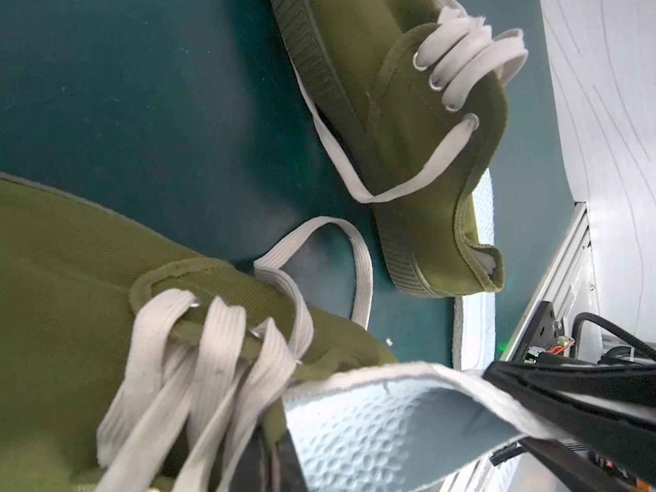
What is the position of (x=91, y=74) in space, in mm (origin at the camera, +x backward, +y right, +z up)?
(-129, -98, 66)

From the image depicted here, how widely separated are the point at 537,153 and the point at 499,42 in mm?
367

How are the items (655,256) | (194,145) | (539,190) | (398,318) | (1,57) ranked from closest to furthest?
(1,57) → (194,145) → (398,318) → (539,190) → (655,256)

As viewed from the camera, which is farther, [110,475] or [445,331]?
[445,331]

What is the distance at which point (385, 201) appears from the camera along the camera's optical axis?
0.212m

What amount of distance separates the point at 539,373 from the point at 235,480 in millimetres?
148

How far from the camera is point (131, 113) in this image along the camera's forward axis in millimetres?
140

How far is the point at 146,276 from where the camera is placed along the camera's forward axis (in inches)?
4.54

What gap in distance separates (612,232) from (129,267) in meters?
0.719

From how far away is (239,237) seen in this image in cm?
18.0

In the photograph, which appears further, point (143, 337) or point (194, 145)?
point (194, 145)

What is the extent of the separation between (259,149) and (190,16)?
0.217 ft

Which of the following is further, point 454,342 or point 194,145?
point 454,342

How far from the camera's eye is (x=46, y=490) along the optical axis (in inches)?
3.93

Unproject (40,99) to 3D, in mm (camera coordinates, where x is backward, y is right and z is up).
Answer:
(-116, -110, 53)

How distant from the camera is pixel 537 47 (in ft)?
1.547

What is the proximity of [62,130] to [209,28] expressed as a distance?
0.086 meters

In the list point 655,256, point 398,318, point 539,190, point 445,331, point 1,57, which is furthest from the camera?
point 655,256

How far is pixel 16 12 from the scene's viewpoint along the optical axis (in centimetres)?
11.1

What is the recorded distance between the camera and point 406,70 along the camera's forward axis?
17.6 cm

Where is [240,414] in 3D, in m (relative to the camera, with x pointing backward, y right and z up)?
(-0.081, -0.022, -0.039)

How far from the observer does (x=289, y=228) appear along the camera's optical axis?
204 mm

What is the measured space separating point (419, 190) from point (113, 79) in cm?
16.1
